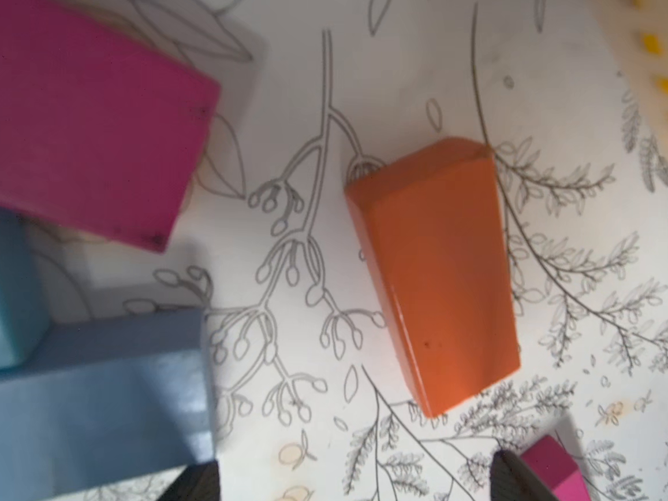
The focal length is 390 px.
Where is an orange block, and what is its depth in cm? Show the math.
Position in the image: (434, 275)
Edge pixels: (379, 298), (508, 255)
Apparent size = sqrt((508 - 379)^2 + (298 - 255)^2) = 136 px
Physical size: about 3.1 cm
Distance = focal length * physical size / apparent size = 390 * 3.1 / 136 = 8.9 cm
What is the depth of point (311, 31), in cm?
7.4
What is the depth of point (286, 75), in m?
0.075
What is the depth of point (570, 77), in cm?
9.5
